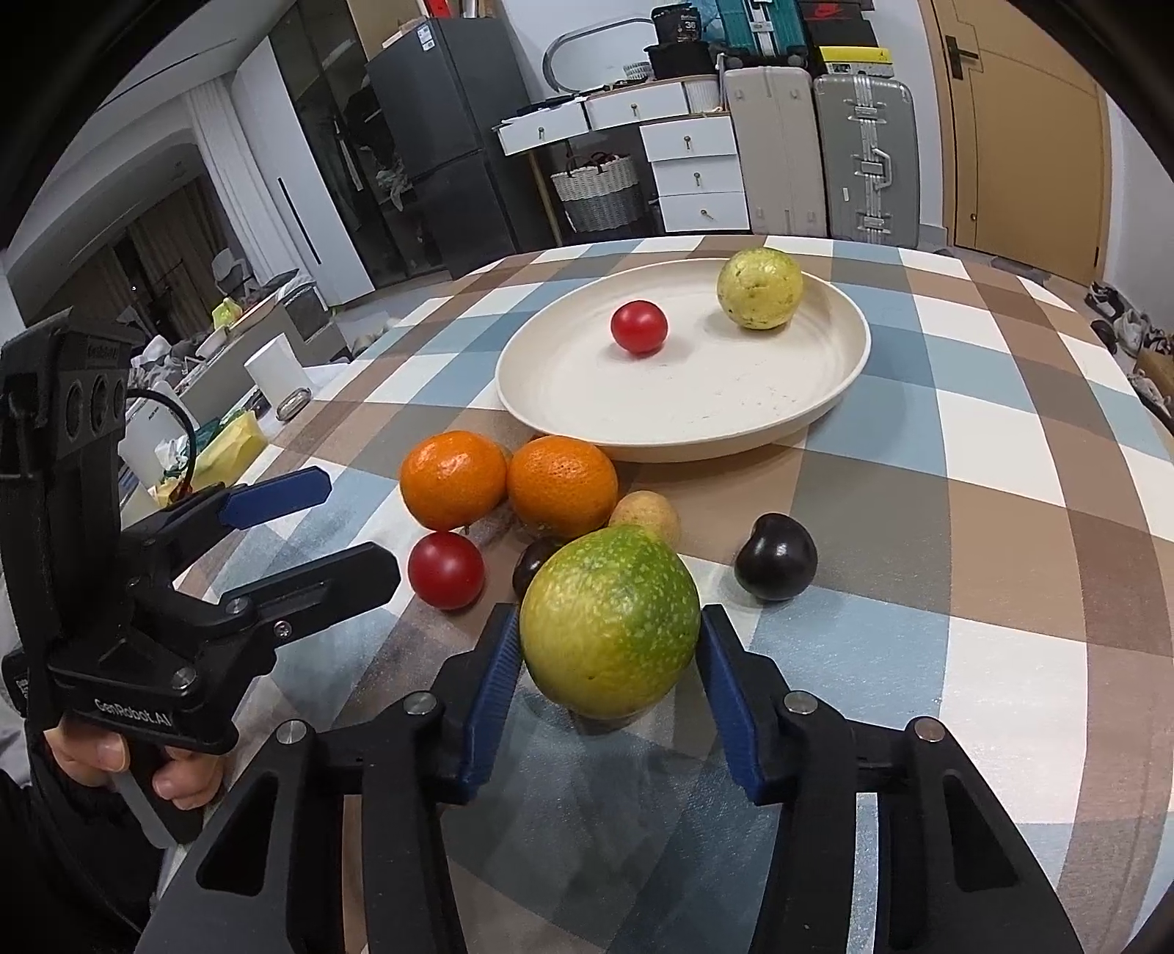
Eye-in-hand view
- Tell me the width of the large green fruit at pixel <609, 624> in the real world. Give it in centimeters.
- 4.8 cm
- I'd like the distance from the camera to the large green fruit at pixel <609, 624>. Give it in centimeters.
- 10.4 cm
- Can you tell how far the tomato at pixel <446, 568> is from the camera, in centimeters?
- 16.6 cm
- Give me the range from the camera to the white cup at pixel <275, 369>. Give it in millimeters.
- 633 mm
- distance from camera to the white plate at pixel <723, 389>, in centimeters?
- 23.1 cm
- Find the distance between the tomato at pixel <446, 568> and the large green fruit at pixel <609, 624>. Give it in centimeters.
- 8.8 cm
